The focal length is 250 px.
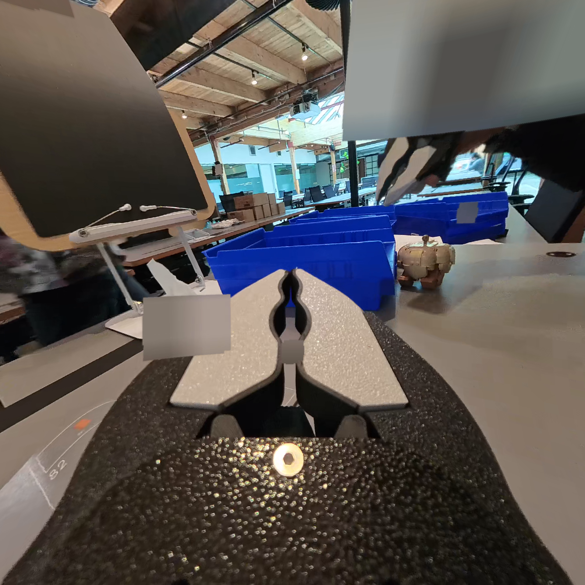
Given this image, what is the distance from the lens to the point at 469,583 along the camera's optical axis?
1.41 inches

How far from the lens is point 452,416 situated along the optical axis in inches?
2.38

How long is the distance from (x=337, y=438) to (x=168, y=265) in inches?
79.06

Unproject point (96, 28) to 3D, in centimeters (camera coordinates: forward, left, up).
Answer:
(46.5, 37.2, 50.0)

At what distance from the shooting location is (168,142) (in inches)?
19.69

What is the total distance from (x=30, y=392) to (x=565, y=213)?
48.25 inches

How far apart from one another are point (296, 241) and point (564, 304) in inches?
16.83

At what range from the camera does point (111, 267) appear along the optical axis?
0.435 m

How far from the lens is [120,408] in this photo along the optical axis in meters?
0.062

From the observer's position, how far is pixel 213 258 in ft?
1.306

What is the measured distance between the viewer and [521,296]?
1.065 feet

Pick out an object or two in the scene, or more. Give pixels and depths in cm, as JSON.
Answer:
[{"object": "grey table", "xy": [474, 348], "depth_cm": 24.8}, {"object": "blue bin", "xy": [253, 272], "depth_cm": 38.5}, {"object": "white stand", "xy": [135, 226], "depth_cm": 42.9}]

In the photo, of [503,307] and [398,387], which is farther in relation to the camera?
[503,307]

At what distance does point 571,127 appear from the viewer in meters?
0.283

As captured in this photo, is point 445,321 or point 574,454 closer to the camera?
point 574,454

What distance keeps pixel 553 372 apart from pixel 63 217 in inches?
24.36

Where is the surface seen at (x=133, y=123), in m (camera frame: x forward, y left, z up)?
(0.460, 0.298, 0.316)

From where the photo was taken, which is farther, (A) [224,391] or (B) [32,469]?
(B) [32,469]
